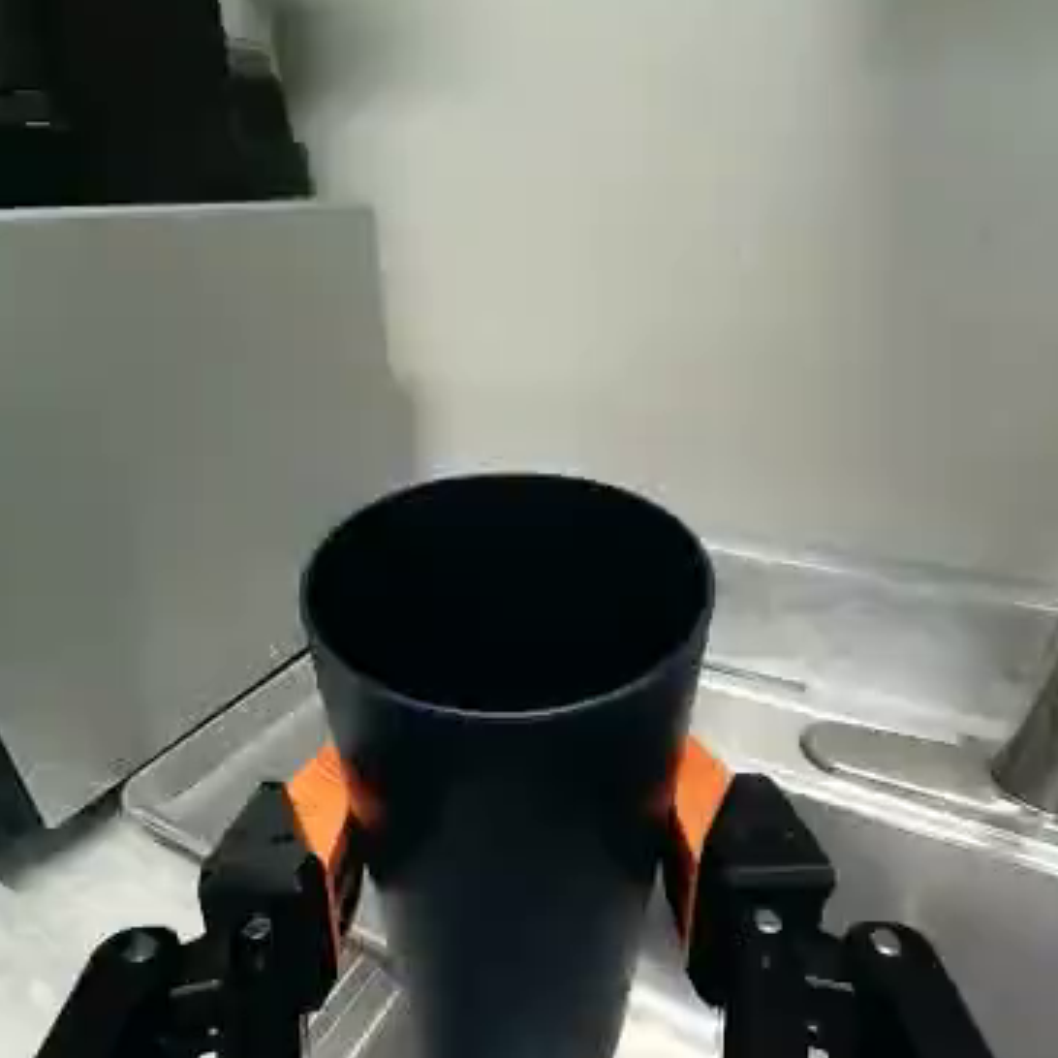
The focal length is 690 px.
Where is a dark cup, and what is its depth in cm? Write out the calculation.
Location: (501, 623)
Edge pixels: (421, 1028), (531, 475)
Size in the image = √((531 − 421)² + (1028 − 475)²) = 564 px
Real size ≈ 13.1 cm
Distance from the camera = focal length × real size ÷ size in the image = 690 × 13.1 ÷ 564 = 16.0 cm
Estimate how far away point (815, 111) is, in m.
0.395
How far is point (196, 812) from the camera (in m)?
0.415
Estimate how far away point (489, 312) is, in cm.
54.2
